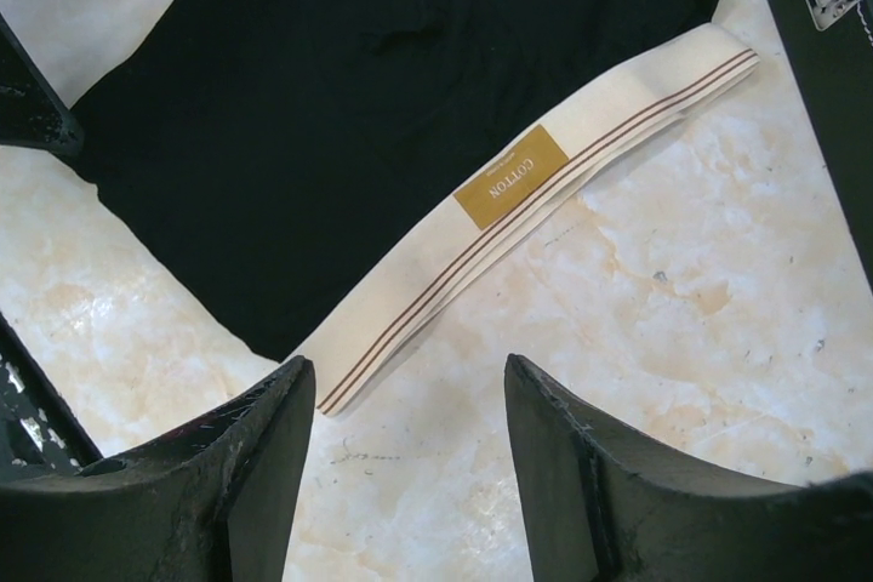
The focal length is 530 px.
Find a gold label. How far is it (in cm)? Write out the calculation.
Pixel: (518, 172)
Opposite edges: (468, 213), (555, 142)
Size in pixels = √((555 − 468)² + (213 − 142)²) = 112 px
Actual size ≈ 5.5 cm
Distance from the camera = focal length × actual size / size in pixels = 530 × 5.5 / 112 = 26.0 cm
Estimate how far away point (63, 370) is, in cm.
25.3
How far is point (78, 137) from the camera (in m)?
0.260
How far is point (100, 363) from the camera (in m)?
0.254
